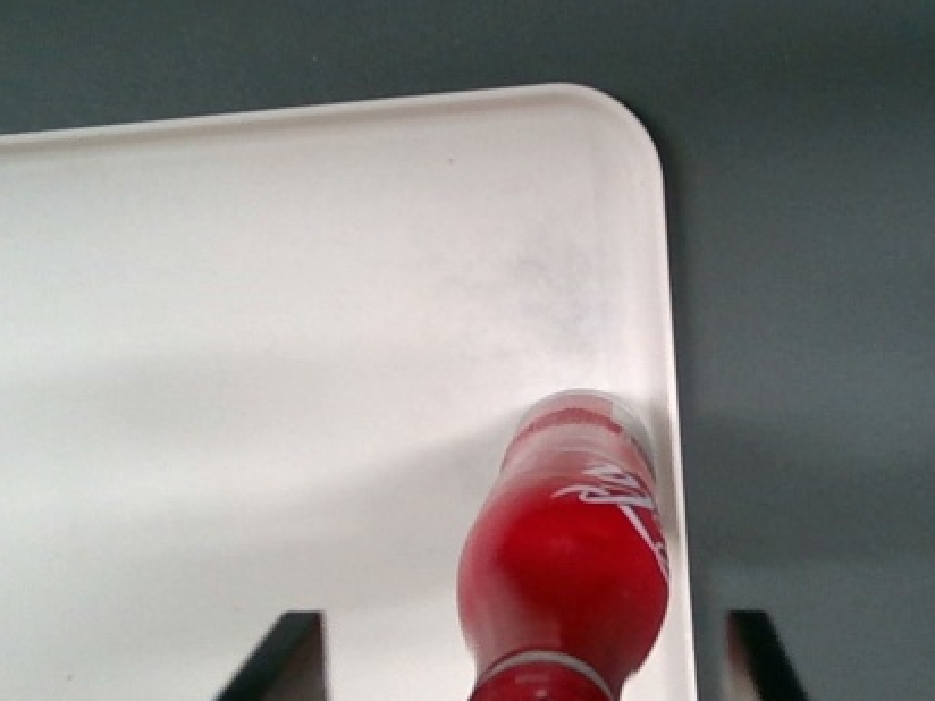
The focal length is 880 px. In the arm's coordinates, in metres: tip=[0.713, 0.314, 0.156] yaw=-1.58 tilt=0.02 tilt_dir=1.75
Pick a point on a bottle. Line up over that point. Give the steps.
Bottle: at (566, 563)
Spot straight below the gripper: (514, 643)
Error right in the image ≈ 0.009 m
Error up in the image ≈ 0.003 m
Image right, in the arm's axes = (cos(yaw), sin(yaw)) = (cos(-1.58), sin(-1.58)) = (-0.009, -1.000)
Image up, in the arm's axes = (-sin(yaw), cos(yaw)) = (1.000, -0.009)
Move = error right · image right + error up · image up = 0.009 · (-0.009, -1.000) + 0.003 · (1.000, -0.009) = (0.003, -0.009) m
Goal = tip + move = (0.713, 0.314) + (0.003, -0.009) = (0.716, 0.305) m
Length of the move = √(0.003² + (-0.009)²) = 0.009 m
Lined up before moving (within 0.02 m)? 0.009 < 0.02, so yes
